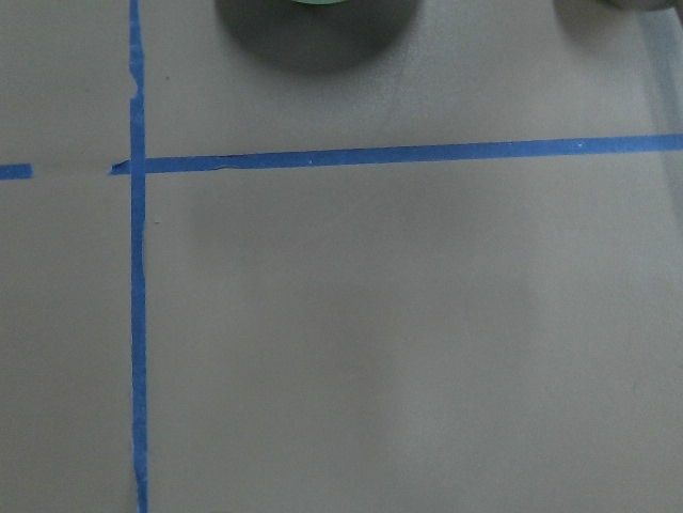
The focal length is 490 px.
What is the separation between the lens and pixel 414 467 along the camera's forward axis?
0.309 metres

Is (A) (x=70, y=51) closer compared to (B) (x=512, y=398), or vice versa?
(B) (x=512, y=398)

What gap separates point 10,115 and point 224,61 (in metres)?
0.149

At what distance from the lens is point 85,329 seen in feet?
1.057

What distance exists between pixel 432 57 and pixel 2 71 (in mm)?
287

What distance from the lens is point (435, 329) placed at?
311mm

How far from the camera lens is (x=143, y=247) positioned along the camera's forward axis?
12.67 inches

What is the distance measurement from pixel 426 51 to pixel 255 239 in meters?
0.163

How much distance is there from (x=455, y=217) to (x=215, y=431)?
205mm

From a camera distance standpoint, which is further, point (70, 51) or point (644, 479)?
point (70, 51)

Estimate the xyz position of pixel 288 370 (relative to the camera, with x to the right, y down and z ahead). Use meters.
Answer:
(-0.035, 0.074, 0.315)

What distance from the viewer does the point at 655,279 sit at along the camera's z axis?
0.305 meters

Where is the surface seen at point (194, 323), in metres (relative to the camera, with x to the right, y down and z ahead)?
(-0.096, 0.044, 0.319)

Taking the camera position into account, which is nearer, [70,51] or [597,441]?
[597,441]

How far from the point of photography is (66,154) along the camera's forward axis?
0.326 m

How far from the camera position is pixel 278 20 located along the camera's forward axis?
32.2 centimetres

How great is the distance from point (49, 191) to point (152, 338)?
11.9 cm

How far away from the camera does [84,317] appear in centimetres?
32.2

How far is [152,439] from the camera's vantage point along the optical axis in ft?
1.043

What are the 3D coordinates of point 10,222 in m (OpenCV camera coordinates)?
(-0.221, -0.021, 0.327)

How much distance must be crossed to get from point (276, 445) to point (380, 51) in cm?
26.0
